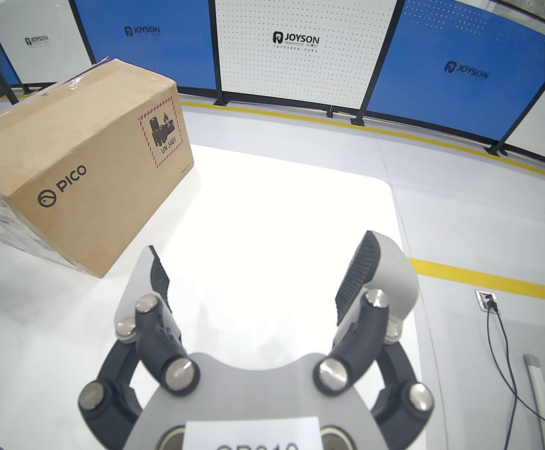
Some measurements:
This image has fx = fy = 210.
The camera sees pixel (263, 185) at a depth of 43.3 centimetres.
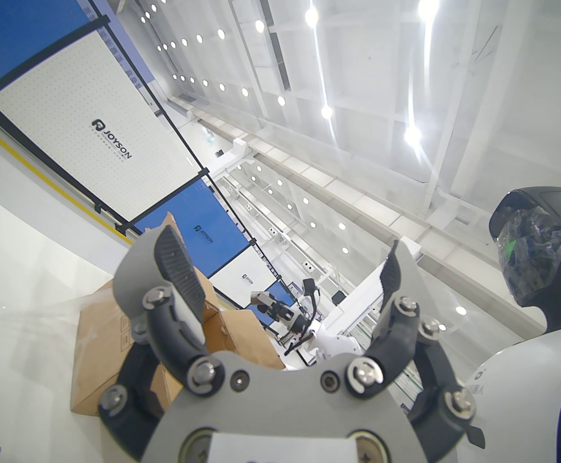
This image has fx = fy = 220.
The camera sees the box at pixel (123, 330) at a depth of 34.0 centimetres.
